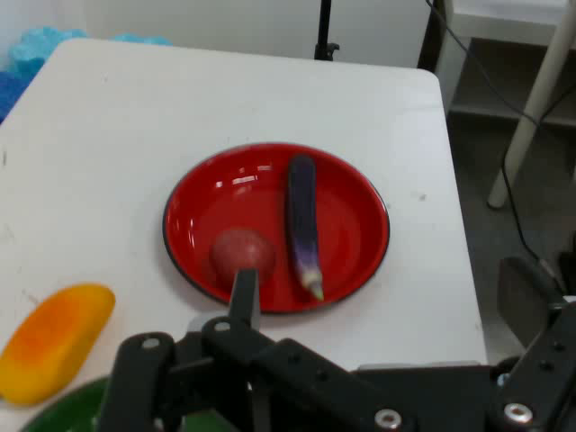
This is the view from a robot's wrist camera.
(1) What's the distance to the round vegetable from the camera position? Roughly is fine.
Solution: roughly 52 cm
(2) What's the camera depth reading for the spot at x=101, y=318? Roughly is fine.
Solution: roughly 49 cm
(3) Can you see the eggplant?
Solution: yes
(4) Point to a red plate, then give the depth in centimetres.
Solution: x=352, y=217, 63 cm
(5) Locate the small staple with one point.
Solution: I can't find the small staple in this picture.
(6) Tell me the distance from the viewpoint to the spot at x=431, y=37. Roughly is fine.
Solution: roughly 149 cm
